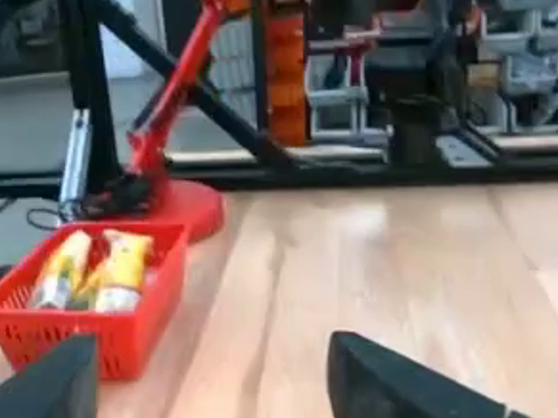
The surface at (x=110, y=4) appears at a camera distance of 66.7 cm.
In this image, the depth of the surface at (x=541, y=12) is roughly 211.6 cm.
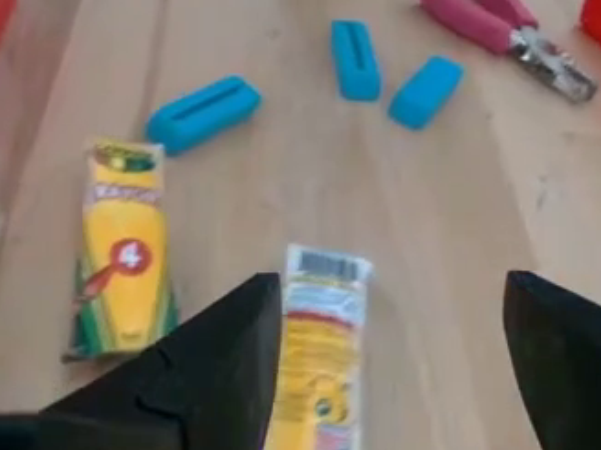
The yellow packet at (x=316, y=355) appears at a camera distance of 21.4 cm.
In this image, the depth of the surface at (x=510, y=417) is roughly 23.2 cm.
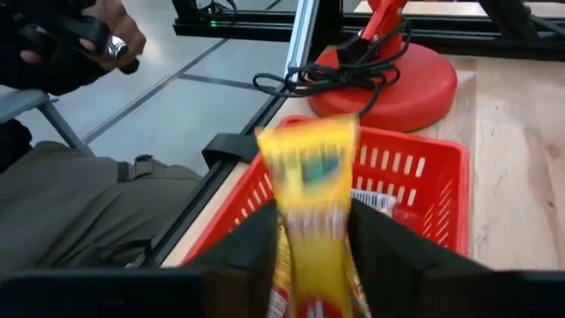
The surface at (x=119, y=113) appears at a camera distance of 161.6 cm.
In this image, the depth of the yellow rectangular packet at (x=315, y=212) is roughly 9.3 cm.
